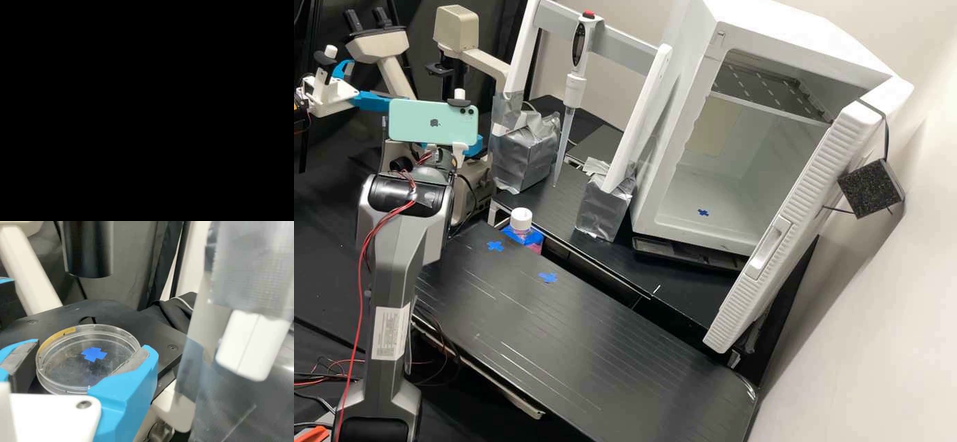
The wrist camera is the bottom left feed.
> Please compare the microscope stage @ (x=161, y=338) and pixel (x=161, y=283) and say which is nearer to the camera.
It looks like the microscope stage @ (x=161, y=338) is nearer.
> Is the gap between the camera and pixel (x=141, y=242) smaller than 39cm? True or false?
False
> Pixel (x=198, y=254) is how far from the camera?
95.0cm or so.
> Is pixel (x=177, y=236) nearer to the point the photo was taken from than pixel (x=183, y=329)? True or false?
False
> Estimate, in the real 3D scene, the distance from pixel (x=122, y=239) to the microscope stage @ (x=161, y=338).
roughly 76.1cm
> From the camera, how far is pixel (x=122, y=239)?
Depth: 88.6cm.
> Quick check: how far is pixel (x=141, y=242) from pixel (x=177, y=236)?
Around 17.3cm.
